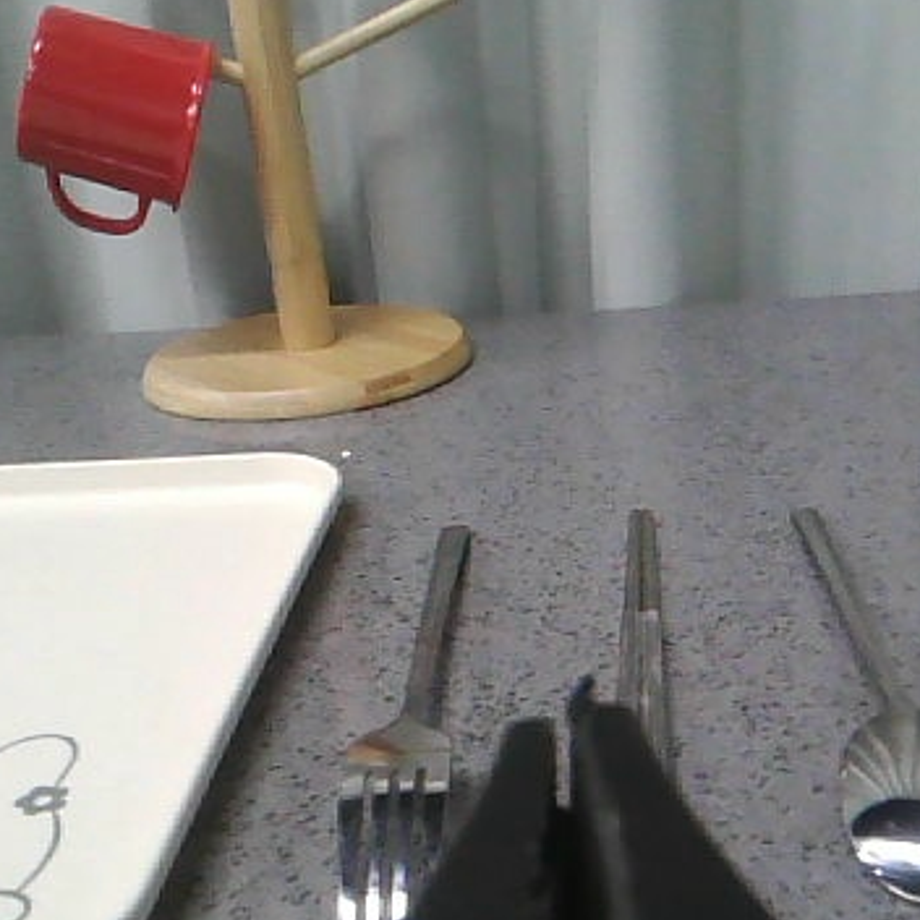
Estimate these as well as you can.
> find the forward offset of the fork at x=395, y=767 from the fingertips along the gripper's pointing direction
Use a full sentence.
In the gripper's forward direction, the gap from the tips to the fork at x=395, y=767 measures 135 mm.
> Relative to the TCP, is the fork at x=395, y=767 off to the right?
Nope
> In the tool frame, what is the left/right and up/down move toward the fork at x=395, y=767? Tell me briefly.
Go 36 mm left and 87 mm down.
